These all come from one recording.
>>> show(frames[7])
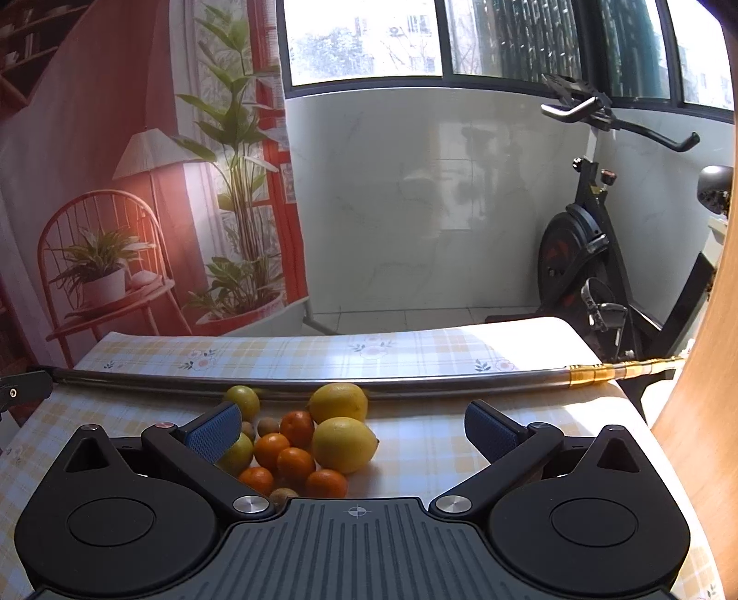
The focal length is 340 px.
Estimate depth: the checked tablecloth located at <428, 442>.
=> Roughly 35.0 cm
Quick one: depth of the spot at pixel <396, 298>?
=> Roughly 157.6 cm
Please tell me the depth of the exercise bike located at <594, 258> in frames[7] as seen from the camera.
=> Roughly 86.7 cm
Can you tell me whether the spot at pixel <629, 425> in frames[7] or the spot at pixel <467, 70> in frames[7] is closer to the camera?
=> The spot at pixel <629, 425> in frames[7]
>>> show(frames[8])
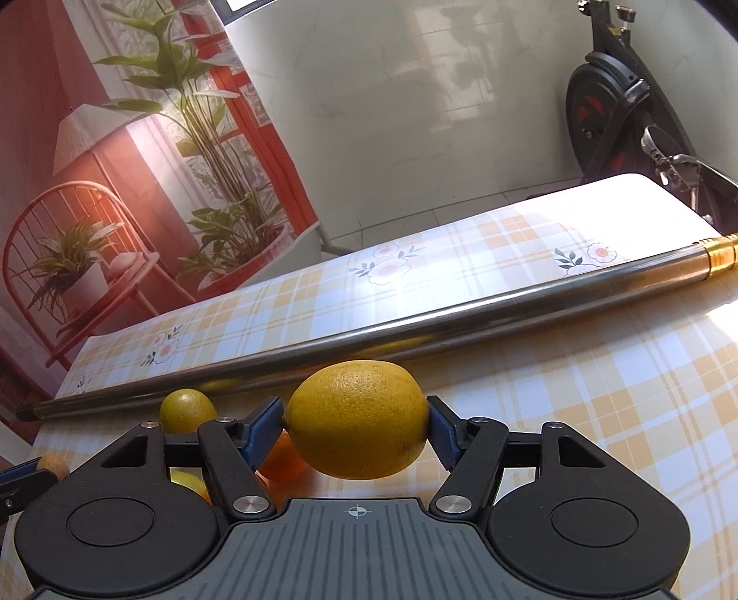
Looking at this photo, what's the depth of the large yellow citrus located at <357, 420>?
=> Roughly 11.4 cm
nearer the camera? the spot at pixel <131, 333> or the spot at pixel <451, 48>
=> The spot at pixel <131, 333>
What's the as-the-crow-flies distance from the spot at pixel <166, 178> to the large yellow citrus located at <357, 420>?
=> Roughly 92.7 cm
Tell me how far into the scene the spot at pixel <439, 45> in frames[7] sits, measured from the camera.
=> Roughly 107.6 cm
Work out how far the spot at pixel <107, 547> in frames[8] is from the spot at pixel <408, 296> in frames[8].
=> Roughly 26.0 cm
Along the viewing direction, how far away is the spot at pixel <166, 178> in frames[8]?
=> Roughly 76.7 cm
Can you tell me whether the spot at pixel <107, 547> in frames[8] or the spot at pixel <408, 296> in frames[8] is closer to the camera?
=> The spot at pixel <107, 547> in frames[8]
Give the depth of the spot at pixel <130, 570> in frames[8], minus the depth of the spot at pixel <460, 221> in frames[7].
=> -133.8 cm
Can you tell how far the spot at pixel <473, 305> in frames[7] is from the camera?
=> Roughly 156.2 cm
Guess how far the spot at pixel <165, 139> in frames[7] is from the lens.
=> Roughly 79.3 cm
